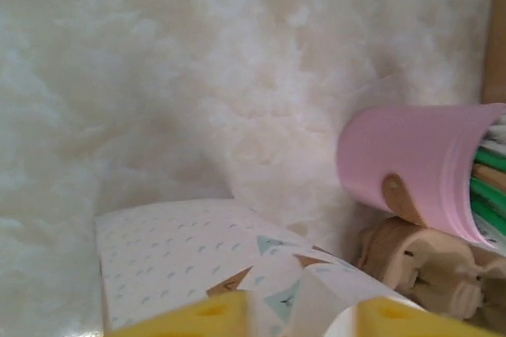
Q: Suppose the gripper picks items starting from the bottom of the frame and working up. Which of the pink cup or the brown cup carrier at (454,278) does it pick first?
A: the brown cup carrier
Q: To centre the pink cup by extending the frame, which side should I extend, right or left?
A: right
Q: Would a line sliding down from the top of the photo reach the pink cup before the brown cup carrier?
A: yes
